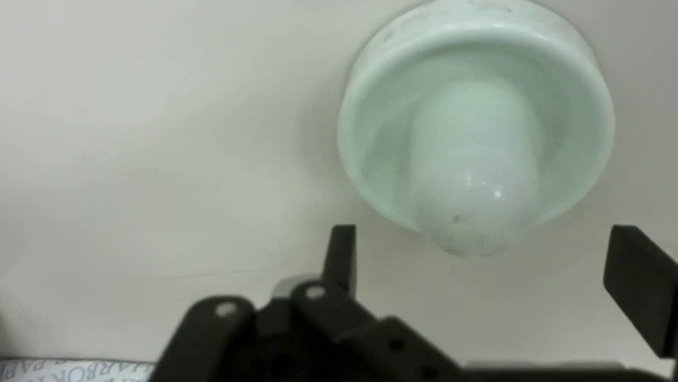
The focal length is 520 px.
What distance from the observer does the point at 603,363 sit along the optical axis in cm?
34.0

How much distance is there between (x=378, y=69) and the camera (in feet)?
0.592

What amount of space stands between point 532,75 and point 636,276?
0.078 meters

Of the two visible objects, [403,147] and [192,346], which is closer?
[192,346]

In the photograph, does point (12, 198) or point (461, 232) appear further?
point (12, 198)

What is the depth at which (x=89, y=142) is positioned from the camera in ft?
0.840

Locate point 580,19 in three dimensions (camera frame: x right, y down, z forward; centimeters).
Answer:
(8.7, -6.2, 18.0)

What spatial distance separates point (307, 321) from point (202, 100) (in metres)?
0.146

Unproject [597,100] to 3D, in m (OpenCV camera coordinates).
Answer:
(0.093, -0.032, 0.179)

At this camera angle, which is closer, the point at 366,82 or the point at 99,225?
the point at 366,82

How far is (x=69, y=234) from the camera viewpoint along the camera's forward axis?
308 mm

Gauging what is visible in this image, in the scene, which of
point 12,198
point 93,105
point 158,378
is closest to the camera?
point 158,378

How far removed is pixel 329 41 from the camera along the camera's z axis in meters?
0.201

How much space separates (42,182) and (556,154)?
9.88 inches

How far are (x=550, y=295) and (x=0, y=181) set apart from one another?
11.91 inches

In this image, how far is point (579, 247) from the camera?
0.261m

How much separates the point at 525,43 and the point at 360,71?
57 mm

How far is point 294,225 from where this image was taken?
279mm

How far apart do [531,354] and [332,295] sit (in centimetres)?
27.2

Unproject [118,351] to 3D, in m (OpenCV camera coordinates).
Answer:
(-0.158, 0.116, 0.391)

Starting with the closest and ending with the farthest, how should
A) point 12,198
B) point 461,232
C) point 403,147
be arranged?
point 461,232
point 403,147
point 12,198

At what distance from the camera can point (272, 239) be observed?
0.290 m

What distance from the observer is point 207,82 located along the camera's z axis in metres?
0.223
